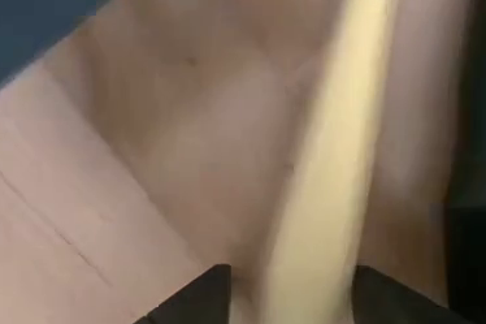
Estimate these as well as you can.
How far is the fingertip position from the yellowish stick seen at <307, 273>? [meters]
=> 0.011 m
